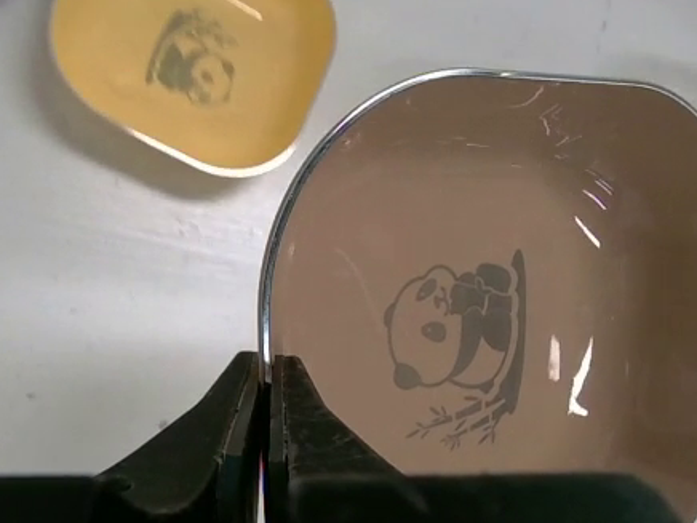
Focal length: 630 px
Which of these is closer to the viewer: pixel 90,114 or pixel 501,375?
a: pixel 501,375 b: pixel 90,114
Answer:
a
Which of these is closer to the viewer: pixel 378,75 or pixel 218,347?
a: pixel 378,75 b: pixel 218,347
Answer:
b
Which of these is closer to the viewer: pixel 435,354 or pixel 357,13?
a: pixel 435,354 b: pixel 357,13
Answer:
a
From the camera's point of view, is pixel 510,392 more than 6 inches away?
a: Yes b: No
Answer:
a
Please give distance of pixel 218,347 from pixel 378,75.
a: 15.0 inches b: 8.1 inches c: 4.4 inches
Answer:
b
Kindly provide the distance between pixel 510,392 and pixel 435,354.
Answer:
1.1 inches
